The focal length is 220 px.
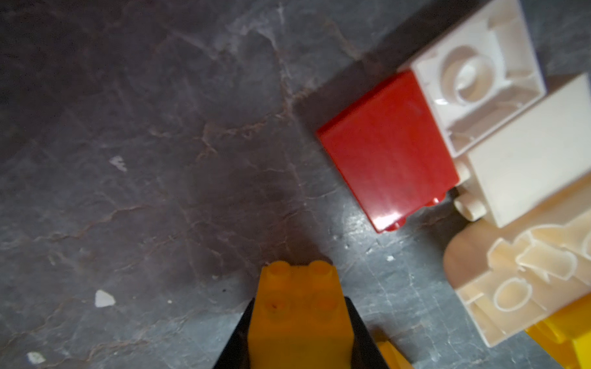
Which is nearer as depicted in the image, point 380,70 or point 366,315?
point 380,70

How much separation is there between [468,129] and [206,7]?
0.298 feet

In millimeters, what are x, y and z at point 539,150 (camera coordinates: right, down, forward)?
(79, -10, 69)

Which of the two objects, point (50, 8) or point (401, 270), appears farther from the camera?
point (401, 270)

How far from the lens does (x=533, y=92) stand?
67 millimetres

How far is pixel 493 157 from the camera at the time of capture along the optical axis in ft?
0.229

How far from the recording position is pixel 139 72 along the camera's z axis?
0.238ft

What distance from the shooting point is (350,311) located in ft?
0.269

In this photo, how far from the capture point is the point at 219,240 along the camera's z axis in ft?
0.297

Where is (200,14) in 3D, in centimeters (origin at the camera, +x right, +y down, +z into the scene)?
(-2.9, -4.9, 6.9)

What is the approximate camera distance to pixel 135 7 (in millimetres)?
68

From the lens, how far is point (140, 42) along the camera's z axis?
70 mm

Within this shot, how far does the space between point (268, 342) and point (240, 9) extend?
96 millimetres

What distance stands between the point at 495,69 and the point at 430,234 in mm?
60

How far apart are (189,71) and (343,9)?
0.174ft

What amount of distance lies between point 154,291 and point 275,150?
78 millimetres

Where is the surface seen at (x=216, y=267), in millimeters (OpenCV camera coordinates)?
(-33, 33, 94)

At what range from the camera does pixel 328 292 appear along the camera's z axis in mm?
80

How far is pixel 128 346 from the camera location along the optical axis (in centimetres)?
10.4

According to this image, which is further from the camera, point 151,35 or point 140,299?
point 140,299

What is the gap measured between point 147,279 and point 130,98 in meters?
0.068
